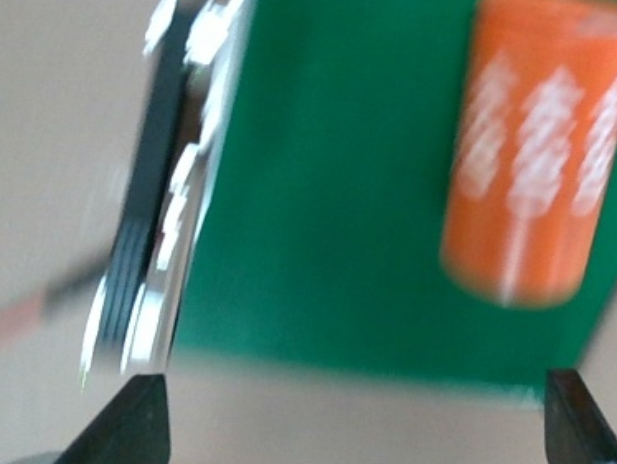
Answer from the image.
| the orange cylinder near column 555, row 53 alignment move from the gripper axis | 2 inches right, then 3 inches up |
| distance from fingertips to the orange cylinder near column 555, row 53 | 4 inches |
